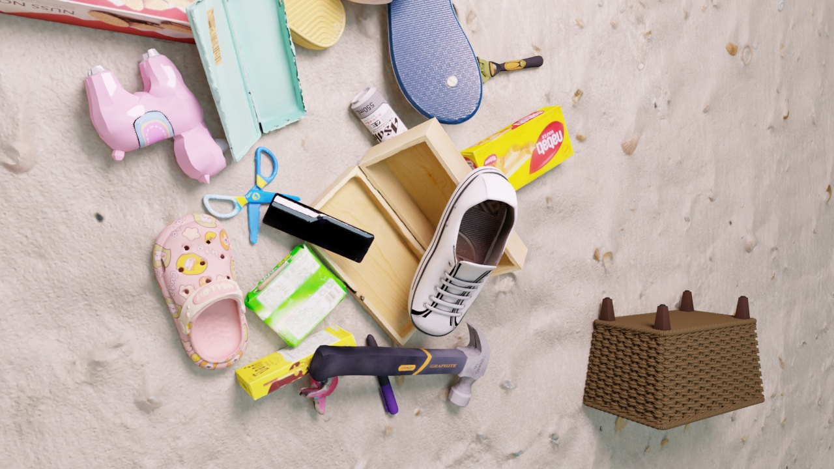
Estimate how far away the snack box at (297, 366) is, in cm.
78.7
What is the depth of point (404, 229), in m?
0.79
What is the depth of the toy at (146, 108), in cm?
67.5
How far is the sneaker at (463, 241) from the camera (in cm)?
77.4
